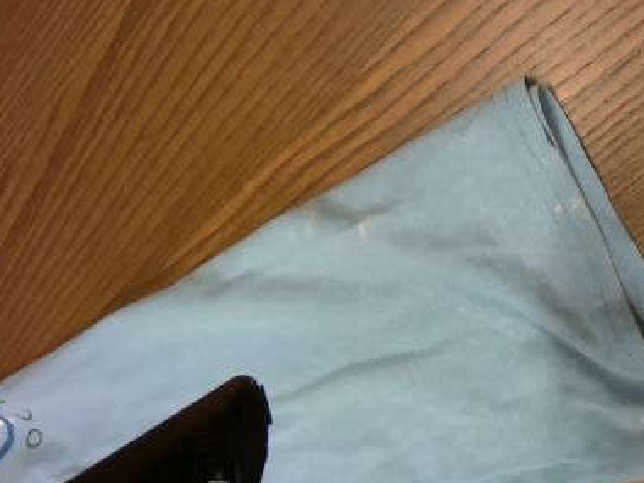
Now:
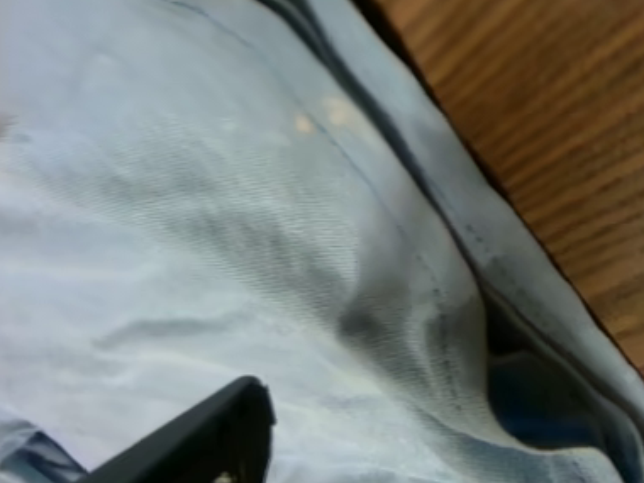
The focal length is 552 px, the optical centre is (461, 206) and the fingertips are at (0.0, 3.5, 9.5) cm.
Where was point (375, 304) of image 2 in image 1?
[571, 300]
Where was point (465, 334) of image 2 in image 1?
[621, 313]
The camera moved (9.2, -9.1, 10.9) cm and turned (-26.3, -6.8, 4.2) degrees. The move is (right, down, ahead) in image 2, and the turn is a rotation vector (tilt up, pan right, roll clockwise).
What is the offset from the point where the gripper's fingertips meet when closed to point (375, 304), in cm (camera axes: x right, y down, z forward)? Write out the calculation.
Same point in image 1: (571, 300)
Lens distortion: small
Corrected for the turn = (571, 300) rotated by (26.3, 6.8, -4.2) degrees = (644, 28)
Parallax in y = 28 - 304 = -276 px
Pixels from centre = 28 - 206 = -178 px
Depth = (focal length · move down - pixels from centre · move ahead) / parallax = (552 · (-9.1) - (-178) · 10.9) / (-276) = (-5023.2 - (-1940.2)) / (-276) = -3083 / (-276) = 11.2 cm
Right of the camera = (x - centre x) · depth / focal length = (375 - 461) · 11.2 / 552 = -1.7 cm
Down from the camera = (y - centre y) · depth / focal length = (304 - 206) · 11.2 / 552 = 2.0 cm
From the fingertips = (right, down, depth) - fingertips = (-1.7, 2.0, 11.2) - (0.0, 3.5, 9.5) = (-1.7, -1.5, 1.7) cm
Between the fingers? no
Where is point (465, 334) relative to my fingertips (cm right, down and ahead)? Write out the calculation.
Same point in image 1: (621, 313)
Lens distortion: small
Corrected for the turn = (621, 313) rotated by (26.3, 6.8, -4.2) degrees = (699, 38)
Parallax in y = 38 - 334 = -296 px
Pixels from centre = 38 - 206 = -168 px
Depth = (focal length · move down - pixels from centre · move ahead) / parallax = (552 · (-9.1) - (-168) · 10.9) / (-296) = (-5023.2 - (-1831.2)) / (-296) = -3192 / (-296) = 10.8 cm
Right of the camera = (x - centre x) · depth / focal length = (465 - 461) · 10.8 / 552 = 0.1 cm
Down from the camera = (y - centre y) · depth / focal length = (334 - 206) · 10.8 / 552 = 2.5 cm
From the fingertips = (right, down, depth) - fingertips = (0.1, 2.5, 10.8) - (0.0, 3.5, 9.5) = (0.1, -1.0, 1.3) cm
Between the fingers? no
